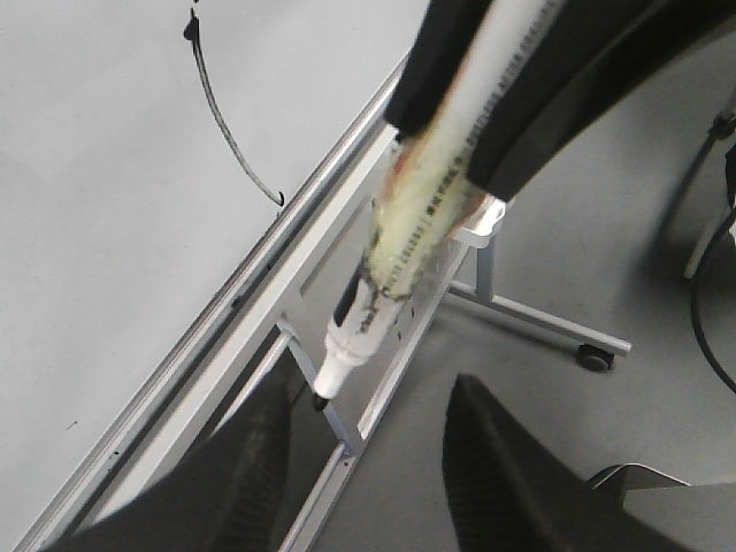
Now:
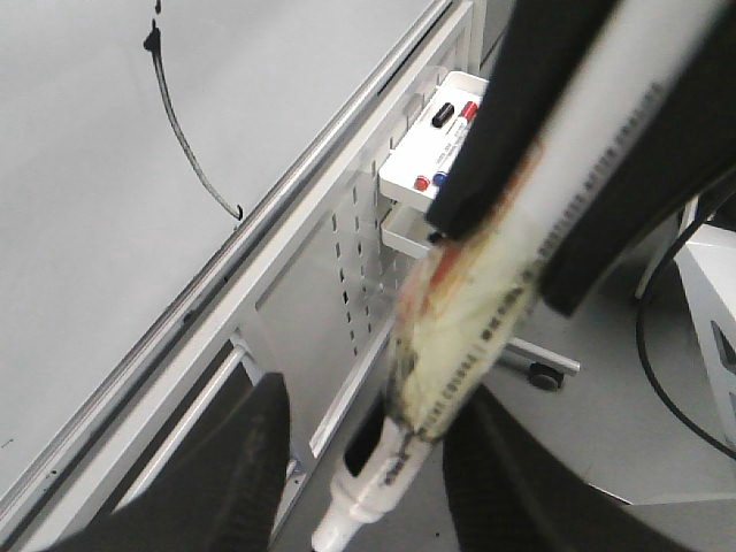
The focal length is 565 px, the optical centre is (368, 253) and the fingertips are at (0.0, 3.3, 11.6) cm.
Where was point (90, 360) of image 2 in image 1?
[146, 345]
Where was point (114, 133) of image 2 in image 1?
[158, 124]
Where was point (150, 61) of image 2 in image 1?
[190, 50]
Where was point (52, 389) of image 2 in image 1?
[111, 373]
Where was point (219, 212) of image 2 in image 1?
[261, 198]
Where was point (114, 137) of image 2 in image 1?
[158, 128]
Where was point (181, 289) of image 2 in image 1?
[228, 276]
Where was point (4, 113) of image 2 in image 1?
[54, 109]
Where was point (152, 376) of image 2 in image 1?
[205, 360]
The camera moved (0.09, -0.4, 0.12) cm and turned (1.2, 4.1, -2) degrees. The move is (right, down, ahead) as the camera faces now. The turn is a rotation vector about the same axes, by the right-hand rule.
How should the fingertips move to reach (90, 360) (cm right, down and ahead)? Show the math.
Match in image 1: (146, 345)
Lens distortion: small
Corrected for the turn = (146, 345) rotated by (-1.2, -4.1, 2) degrees = (94, 352)
Disparity in y = 352 - 360 = -8 px, too small to triangulate
Estimated depth ≈ 29.0 cm
Right of the camera ≈ -14.1 cm
Down from the camera ≈ 5.5 cm
From the fingertips = (right, down, depth) - fingertips = (-14.1, 5.5, 29.0) - (0.0, 3.3, 11.6) = (-14.1, 2.2, 17.4) cm
If I closed now, would that point be between the fingertips? no
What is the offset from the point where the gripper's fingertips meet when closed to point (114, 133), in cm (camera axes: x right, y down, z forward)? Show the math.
Match in image 1: (158, 124)
Lens distortion: small
Corrected for the turn = (158, 124) rotated by (-1.2, -4.1, 2) degrees = (116, 125)
Disparity in y = 125 - 133 = -8 px, too small to triangulate
Estimated depth ≈ 26.0 cm
Right of the camera ≈ -11.6 cm
Down from the camera ≈ -5.4 cm
From the fingertips = (right, down, depth) - fingertips = (-11.6, -5.4, 26.0) - (0.0, 3.3, 11.6) = (-11.6, -8.7, 14.4) cm
If I closed now, would that point be between the fingertips? no
